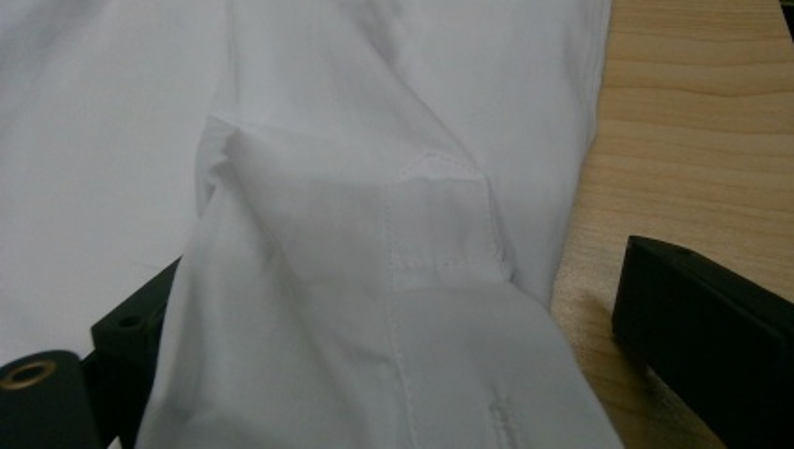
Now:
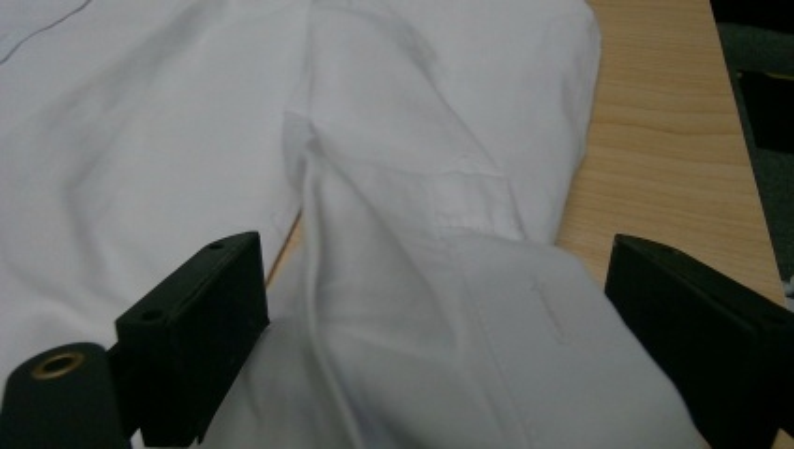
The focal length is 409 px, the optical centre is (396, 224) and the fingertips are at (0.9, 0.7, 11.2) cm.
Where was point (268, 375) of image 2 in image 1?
out of view
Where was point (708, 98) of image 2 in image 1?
[758, 43]
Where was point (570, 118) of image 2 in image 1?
[574, 84]
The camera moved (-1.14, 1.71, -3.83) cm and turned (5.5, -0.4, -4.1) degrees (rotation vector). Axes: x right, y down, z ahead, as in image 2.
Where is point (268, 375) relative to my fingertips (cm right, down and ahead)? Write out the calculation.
Match in image 1: out of view, so can't triangulate
Depth ≈ 9.9 cm
Right of the camera = (x - centre x) · depth / focal length = (268 - 396) · 9.9 / 409 = -3.1 cm
Down from the camera = (y - centre y) · depth / focal length = (375 - 224) · 9.9 / 409 = 3.7 cm
From the fingertips = (right, down, depth) - fingertips = (-3.1, 3.7, 9.9) - (0.9, 0.7, 11.2) = (-4.0, 3.0, -1.3) cm
If I closed now, would that point be between the fingertips? no
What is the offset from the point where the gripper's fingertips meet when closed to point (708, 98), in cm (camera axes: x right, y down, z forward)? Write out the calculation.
Match in image 1: (758, 43)
Lens distortion: small
Without the rotation = (758, 43) rotated by (-5.5, 0.4, 4.1) degrees = (761, 112)
Parallax in x = 761 - 708 = 53 px
Pixels from centre = 761 - 396 = 365 px
Depth = (focal length · move right - pixels from centre · move ahead) / parallax = (409 · (-1.14) - 365 · (-3.83)) / 53 = (-466.26 - (-1397.95)) / 53 = 931.69 / 53 = 17.6 cm
Right of the camera ≈ 13.6 cm
Down from the camera ≈ -5.5 cm
From the fingertips = (right, down, depth) - fingertips = (13.6, -5.5, 17.6) - (0.9, 0.7, 11.2) = (12.7, -6.2, 6.4) cm
If I closed now, would that point be between the fingertips? no
